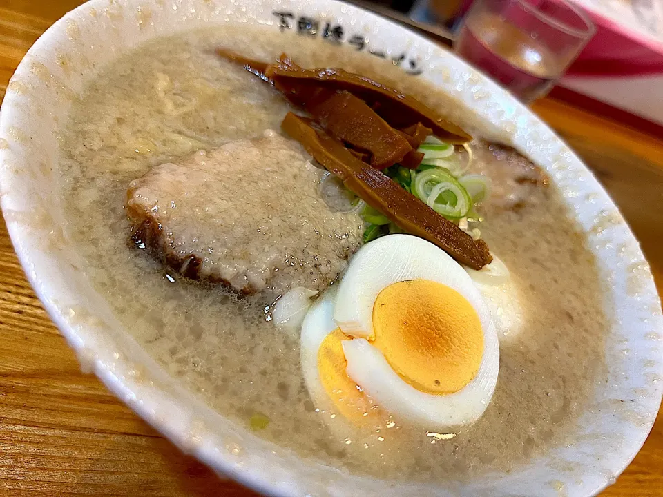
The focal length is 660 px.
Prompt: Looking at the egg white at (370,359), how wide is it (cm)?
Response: ~4.9 centimetres.

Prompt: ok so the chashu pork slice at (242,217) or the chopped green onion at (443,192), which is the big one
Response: The chashu pork slice.

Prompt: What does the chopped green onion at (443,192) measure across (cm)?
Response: ~1.2 centimetres.

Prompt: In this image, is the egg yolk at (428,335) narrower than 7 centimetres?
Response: Yes.

